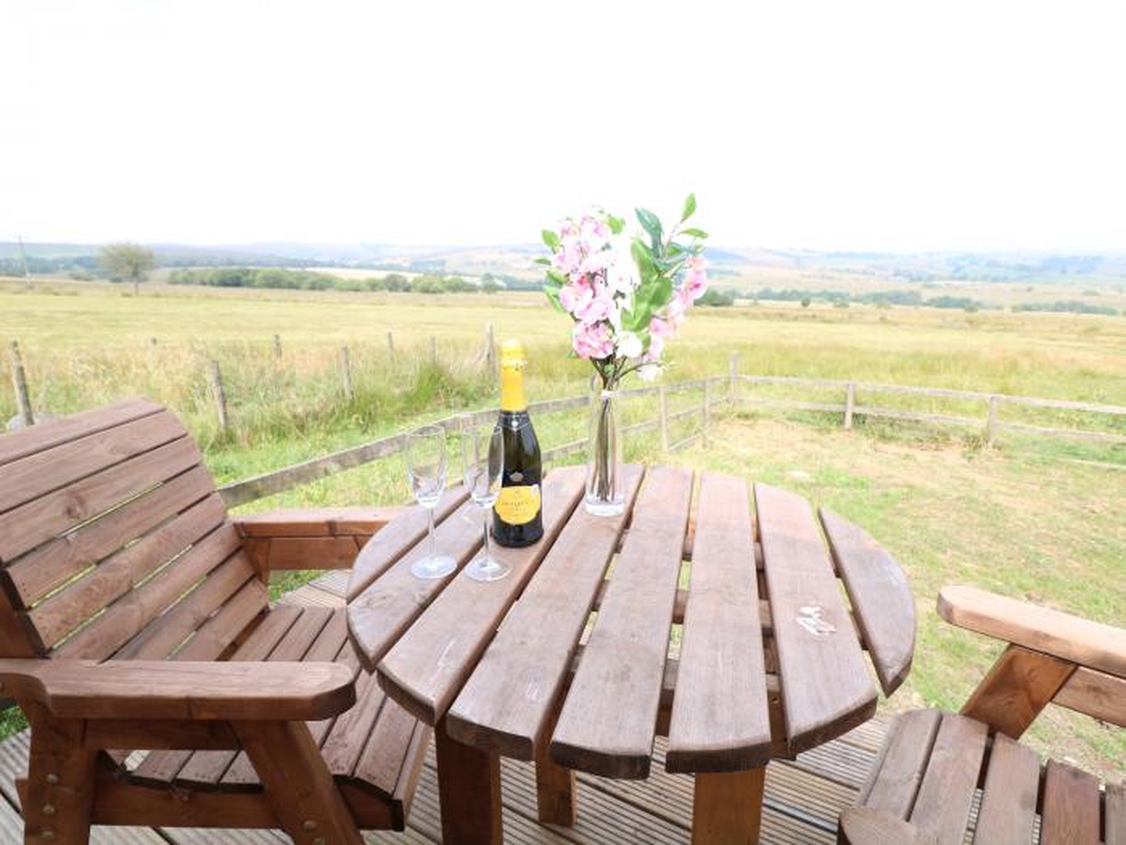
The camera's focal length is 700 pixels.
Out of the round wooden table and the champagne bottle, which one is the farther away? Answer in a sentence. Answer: That would be the champagne bottle.
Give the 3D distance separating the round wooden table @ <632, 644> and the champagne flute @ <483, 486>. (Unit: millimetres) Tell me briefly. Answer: roughly 291 millimetres
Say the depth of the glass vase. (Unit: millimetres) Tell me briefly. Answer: Roughly 1167 millimetres.
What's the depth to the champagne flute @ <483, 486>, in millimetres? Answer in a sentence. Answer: The champagne flute @ <483, 486> sits about 952 millimetres away.
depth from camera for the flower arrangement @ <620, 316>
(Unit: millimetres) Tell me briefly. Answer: Close to 1018 millimetres.
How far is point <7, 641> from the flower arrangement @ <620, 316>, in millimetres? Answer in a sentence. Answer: My estimate is 900 millimetres.
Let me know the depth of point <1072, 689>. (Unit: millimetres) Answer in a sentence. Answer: It's roughly 974 millimetres from the lens.
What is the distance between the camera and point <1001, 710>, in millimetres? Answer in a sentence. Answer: Point <1001, 710> sits about 1028 millimetres away.
